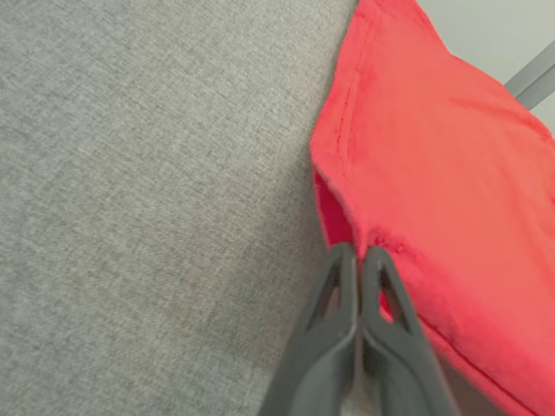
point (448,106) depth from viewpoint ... 27.3 cm.
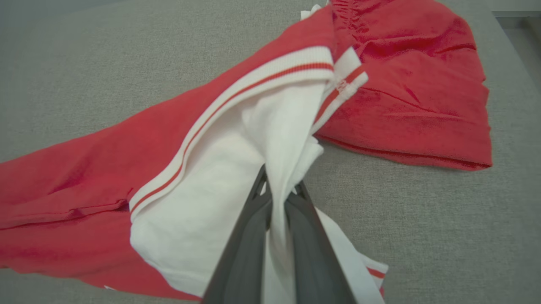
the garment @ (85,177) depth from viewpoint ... 19.4 cm.
